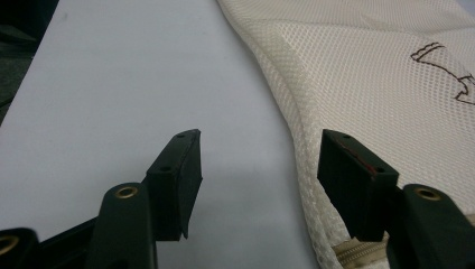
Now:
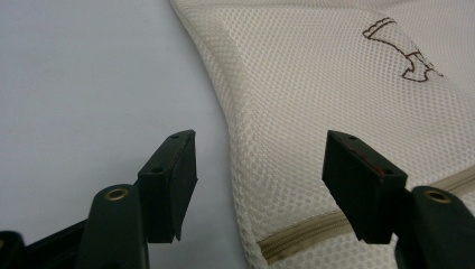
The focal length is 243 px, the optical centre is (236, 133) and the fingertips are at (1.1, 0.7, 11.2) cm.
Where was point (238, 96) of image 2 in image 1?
[303, 102]
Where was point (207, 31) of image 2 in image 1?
[269, 42]
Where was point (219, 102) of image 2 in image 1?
[279, 109]
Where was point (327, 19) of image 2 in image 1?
[377, 40]
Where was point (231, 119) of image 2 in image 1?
[295, 124]
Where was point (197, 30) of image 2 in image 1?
[258, 41]
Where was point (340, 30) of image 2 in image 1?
[389, 51]
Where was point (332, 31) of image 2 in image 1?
[381, 52]
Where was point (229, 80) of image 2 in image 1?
[291, 87]
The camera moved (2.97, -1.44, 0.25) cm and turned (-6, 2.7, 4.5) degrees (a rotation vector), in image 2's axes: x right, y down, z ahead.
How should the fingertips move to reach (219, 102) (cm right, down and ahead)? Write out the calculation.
Match in image 1: (279, 109)
Lens distortion: small
Without the rotation = (279, 109) rotated by (6, -2.7, -4.5) degrees = (265, 80)
Disparity in x = 265 - 219 = 46 px
Pixels from centre = 265 - 236 = 29 px
Depth = (focal length * move right - pixels from centre * move ahead) / disparity = (243 * 2.97 - 29 * 0.25) / 46 = (721.71 - 7.25) / 46 = 714.46 / 46 = 15.5 cm
Right of the camera = (x - centre x) * depth / focal length = (219 - 236) * 15.5 / 243 = -1.1 cm
Down from the camera = (y - centre y) * depth / focal length = (102 - 133) * 15.5 / 243 = -2.0 cm
Offset = (right, down, depth) - fingertips = (-1.1, -2.0, 15.5) - (1.1, 0.7, 11.2) = (-2.2, -2.7, 4.3) cm
Between the fingers? no
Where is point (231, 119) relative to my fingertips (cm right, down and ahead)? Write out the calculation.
Match in image 1: (295, 124)
Lens distortion: small
Without the rotation = (295, 124) rotated by (6, -2.7, -4.5) degrees = (282, 94)
Disparity in x = 282 - 231 = 51 px
Pixels from centre = 282 - 236 = 46 px
Depth = (focal length * move right - pixels from centre * move ahead) / disparity = (243 * 2.97 - 46 * 0.25) / 51 = (721.71 - 11.5) / 51 = 710.21 / 51 = 13.9 cm
Right of the camera = (x - centre x) * depth / focal length = (231 - 236) * 13.9 / 243 = -0.3 cm
Down from the camera = (y - centre y) * depth / focal length = (119 - 133) * 13.9 / 243 = -0.8 cm
Offset = (right, down, depth) - fingertips = (-0.3, -0.8, 13.9) - (1.1, 0.7, 11.2) = (-1.4, -1.5, 2.7) cm
Between the fingers? no
